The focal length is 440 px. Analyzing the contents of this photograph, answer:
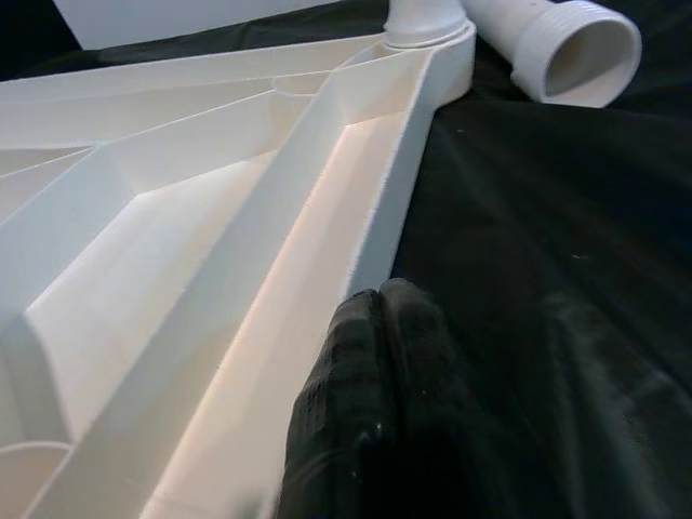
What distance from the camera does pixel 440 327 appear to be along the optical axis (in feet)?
0.232

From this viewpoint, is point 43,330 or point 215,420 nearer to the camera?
point 215,420

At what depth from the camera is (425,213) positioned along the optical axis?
19.5 cm

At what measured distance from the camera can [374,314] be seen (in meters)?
0.078

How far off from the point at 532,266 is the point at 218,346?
11.3cm

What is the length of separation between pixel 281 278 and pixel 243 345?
30 mm

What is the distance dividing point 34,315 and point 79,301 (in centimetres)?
1.9

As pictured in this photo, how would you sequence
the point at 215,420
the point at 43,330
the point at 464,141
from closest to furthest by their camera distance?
the point at 215,420
the point at 43,330
the point at 464,141

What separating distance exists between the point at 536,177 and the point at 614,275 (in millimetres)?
68

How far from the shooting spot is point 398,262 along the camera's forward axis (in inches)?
6.73

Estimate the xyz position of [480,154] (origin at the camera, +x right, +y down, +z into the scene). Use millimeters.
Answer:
(70, -52, 229)

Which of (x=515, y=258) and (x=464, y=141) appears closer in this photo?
(x=515, y=258)

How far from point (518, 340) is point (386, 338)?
0.263 ft

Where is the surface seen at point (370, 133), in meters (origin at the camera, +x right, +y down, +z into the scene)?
(0.013, -0.062, 0.226)

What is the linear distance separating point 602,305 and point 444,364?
10.4 cm

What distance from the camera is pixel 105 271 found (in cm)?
20.0

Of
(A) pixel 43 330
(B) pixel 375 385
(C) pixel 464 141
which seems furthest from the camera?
(C) pixel 464 141

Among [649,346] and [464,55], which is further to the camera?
[464,55]

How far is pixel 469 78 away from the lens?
26.7 cm

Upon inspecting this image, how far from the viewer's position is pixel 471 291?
0.154m

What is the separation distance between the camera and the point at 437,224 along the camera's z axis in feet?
0.613

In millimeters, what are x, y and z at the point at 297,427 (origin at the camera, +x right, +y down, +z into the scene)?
(-7, 25, 63)

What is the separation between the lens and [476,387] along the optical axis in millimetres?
60
